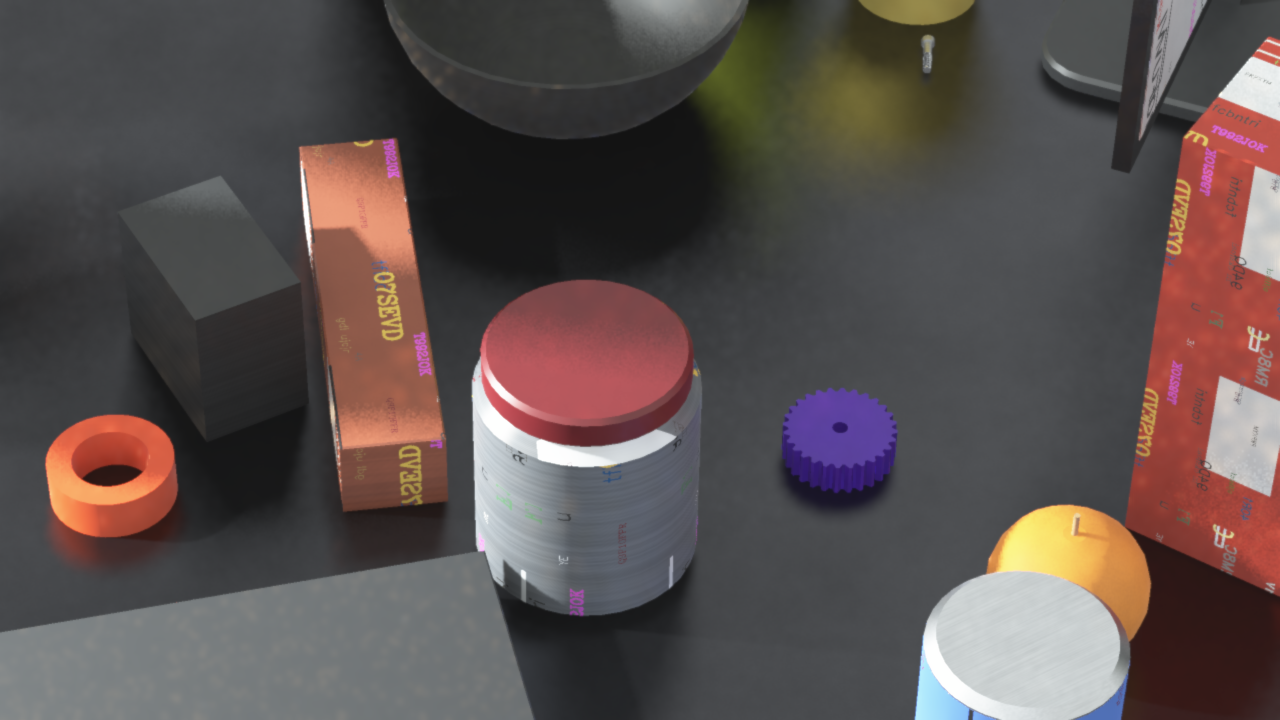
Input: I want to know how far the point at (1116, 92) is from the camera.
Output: 1.70 metres.
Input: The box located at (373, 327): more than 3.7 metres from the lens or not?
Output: No.
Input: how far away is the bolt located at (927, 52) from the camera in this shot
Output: 1.72 metres.
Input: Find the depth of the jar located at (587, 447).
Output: 1.40 metres.
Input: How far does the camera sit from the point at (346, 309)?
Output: 1.54 metres.
